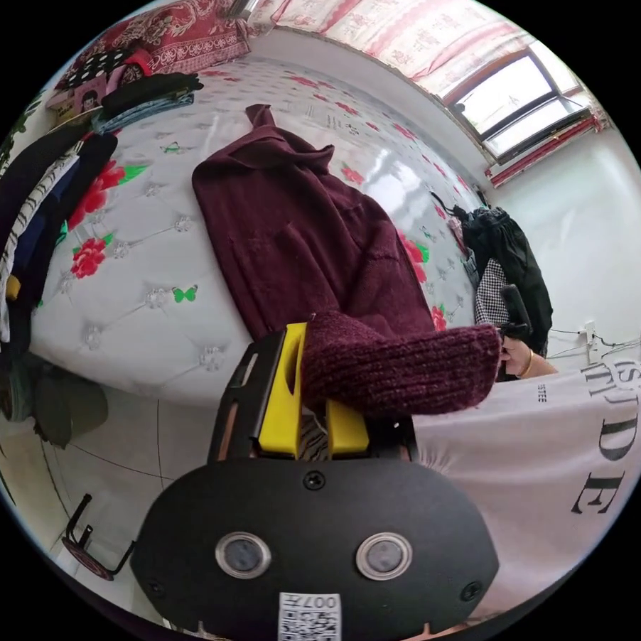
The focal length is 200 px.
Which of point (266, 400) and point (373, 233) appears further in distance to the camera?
point (373, 233)

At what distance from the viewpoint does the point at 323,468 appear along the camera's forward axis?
0.048 meters

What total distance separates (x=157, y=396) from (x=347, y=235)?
14.84 inches

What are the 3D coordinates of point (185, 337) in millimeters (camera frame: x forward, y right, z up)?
(210, -164, -20)

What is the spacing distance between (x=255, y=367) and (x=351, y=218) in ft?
1.183

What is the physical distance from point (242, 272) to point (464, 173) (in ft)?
7.164

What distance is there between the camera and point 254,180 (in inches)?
11.63

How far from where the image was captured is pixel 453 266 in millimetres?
550

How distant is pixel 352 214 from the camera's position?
1.184ft

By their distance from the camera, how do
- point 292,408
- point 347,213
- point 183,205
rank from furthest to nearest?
point 347,213
point 183,205
point 292,408

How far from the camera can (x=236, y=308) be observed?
247 mm

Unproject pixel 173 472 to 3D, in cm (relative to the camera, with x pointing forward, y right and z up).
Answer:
(59.1, -67.1, -68.6)

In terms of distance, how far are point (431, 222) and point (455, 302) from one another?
0.280 m

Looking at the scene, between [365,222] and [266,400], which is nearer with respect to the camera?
[266,400]

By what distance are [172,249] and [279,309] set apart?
0.179 metres

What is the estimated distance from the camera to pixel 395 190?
0.518 m

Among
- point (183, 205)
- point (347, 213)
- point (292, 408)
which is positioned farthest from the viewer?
point (347, 213)

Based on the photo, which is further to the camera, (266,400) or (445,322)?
(445,322)

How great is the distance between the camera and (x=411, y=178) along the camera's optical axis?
2.033ft

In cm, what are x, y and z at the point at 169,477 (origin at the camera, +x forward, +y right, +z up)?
(57.2, -69.6, -71.8)

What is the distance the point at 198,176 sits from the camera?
0.248m

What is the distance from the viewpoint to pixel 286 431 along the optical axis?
0.208ft

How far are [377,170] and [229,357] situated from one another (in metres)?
0.663
